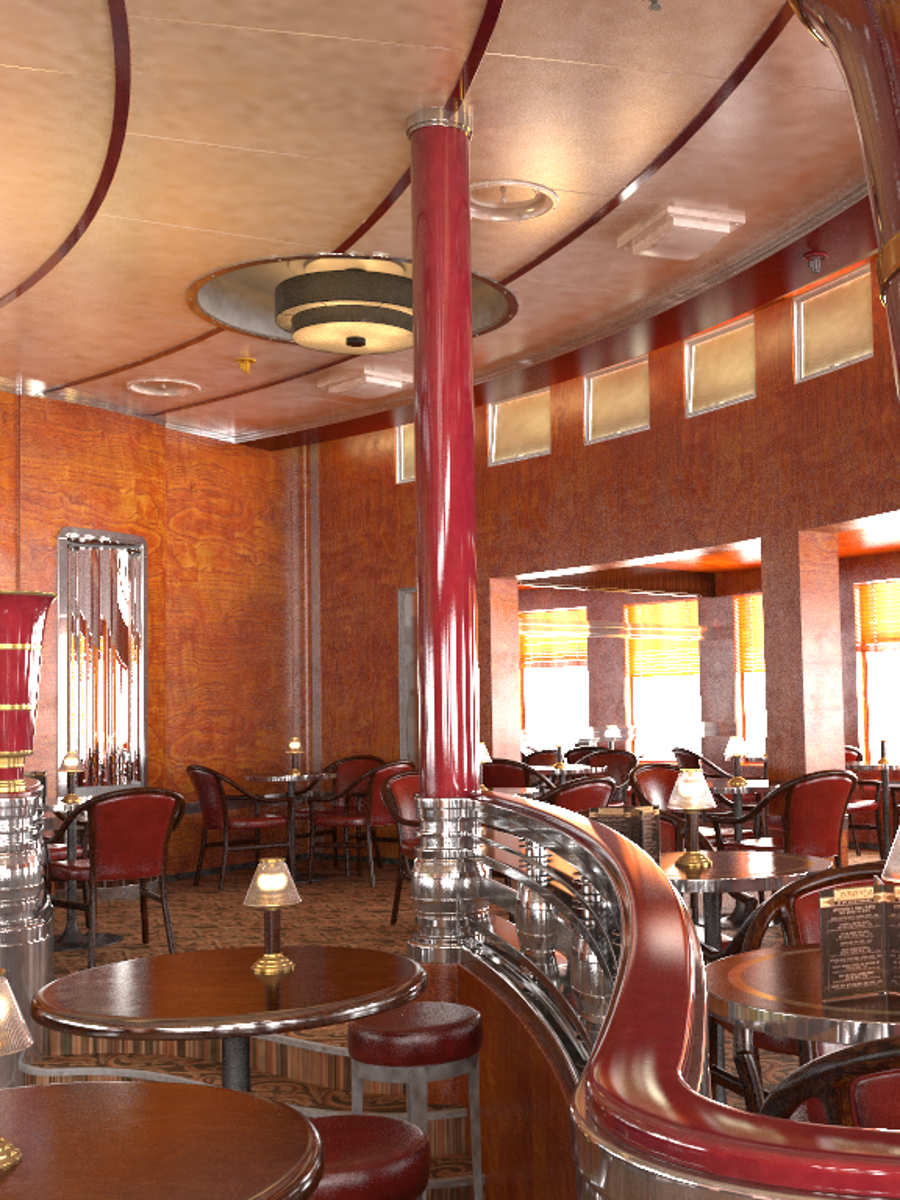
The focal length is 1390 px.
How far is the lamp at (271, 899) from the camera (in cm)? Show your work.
Opposite edges: (266, 858), (281, 975)
Real size ~ 27.4 cm
Apparent size = sqrt((281 - 266)**2 + (975 - 858)**2) = 118 px
Depth = focal length * real size / apparent size = 1390 * 27.4 / 118 = 322.8 cm
